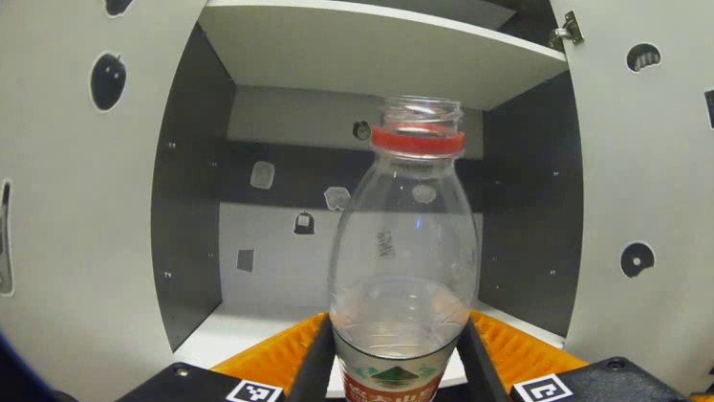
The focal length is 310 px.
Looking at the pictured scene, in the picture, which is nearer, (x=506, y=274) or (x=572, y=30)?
(x=572, y=30)

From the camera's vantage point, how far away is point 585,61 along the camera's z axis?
0.267m

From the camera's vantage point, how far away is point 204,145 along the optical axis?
39.3cm

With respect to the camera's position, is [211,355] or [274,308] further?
[274,308]

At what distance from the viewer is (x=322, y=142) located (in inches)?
20.61

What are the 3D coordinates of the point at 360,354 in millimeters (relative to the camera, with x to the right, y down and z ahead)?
(-1, 70, 109)

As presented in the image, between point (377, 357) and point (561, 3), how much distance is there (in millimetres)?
512

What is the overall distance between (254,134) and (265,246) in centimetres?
21.9

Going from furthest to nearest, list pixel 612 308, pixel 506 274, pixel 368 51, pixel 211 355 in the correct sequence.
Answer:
1. pixel 506 274
2. pixel 368 51
3. pixel 211 355
4. pixel 612 308

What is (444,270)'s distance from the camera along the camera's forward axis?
0.306 ft

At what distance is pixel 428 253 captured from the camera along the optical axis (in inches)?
3.62

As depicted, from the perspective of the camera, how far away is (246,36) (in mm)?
318

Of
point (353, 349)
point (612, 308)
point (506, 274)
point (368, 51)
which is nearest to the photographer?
point (353, 349)

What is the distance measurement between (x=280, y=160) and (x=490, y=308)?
1.624 ft

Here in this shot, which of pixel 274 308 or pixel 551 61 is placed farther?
pixel 274 308

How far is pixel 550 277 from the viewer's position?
1.211 feet

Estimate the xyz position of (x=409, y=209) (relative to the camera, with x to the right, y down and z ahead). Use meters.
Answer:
(0.016, 0.003, 0.091)

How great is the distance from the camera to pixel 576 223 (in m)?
0.320

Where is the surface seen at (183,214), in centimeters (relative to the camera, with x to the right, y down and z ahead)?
(-22.2, 2.6, 34.8)

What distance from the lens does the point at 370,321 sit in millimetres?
103

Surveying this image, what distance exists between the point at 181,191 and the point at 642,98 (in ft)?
1.774

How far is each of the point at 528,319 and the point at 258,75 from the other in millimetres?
634

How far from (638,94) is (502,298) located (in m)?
0.440
